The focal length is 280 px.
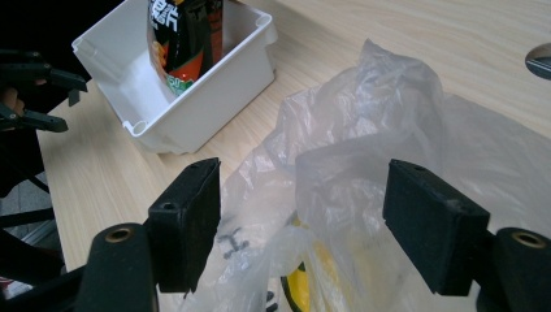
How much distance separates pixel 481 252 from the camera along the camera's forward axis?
0.065 metres

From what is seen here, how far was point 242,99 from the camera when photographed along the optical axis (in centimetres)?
34.7

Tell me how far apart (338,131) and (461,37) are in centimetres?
21.7

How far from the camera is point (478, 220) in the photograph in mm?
65

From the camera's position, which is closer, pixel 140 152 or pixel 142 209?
pixel 142 209

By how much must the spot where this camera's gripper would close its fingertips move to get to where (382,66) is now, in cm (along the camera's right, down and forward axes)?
(7.2, -7.3, 9.9)

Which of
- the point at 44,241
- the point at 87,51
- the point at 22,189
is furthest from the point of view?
the point at 22,189

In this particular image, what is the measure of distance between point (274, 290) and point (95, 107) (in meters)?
0.440

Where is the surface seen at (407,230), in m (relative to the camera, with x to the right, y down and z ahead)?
(0.040, 0.023, 0.086)

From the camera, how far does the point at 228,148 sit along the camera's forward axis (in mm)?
340

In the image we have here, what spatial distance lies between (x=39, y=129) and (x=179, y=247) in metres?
0.382

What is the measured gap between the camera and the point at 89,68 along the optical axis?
44.3 centimetres

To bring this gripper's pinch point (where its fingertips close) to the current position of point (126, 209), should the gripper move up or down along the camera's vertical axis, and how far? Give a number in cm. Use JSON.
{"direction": "down", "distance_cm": 6.0}

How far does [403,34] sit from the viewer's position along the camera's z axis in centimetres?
33.7

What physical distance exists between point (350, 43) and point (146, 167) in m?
0.309

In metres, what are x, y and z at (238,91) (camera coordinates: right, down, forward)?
(-0.043, -0.076, 0.334)

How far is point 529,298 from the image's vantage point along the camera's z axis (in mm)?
48

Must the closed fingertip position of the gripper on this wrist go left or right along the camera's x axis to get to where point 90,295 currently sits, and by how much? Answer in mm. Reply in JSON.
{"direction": "left", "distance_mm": 40}

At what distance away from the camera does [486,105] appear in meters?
0.262

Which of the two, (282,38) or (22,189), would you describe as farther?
(22,189)

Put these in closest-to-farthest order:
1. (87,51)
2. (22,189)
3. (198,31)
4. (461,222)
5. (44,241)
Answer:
(461,222) < (198,31) < (87,51) < (44,241) < (22,189)

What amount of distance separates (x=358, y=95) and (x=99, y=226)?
0.336m

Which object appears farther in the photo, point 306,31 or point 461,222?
point 306,31

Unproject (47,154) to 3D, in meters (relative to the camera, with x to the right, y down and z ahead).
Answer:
(-0.375, -0.003, 0.461)

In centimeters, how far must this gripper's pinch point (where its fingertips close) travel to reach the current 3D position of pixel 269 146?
11.7

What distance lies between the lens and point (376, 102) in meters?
0.205

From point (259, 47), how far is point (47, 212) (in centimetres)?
141.3
